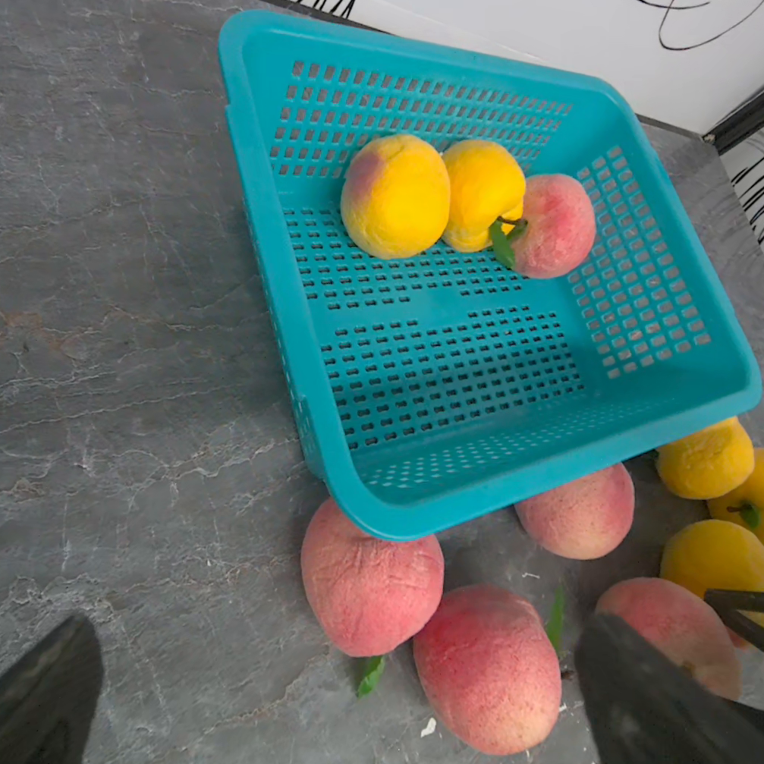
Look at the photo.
Prompt: The pink peach @ (x=577, y=517) should sit in the middle of the final image. Trimming is not allowed, only adding canvas: which side, left or right?
Options: right | left
Response: right

Prompt: When handing tools across in bottom-to-top image order, which of the pink peach @ (x=577, y=517) or the blushed peach @ (x=486, y=659) passes over first?
Options: the blushed peach | the pink peach
Response: the blushed peach

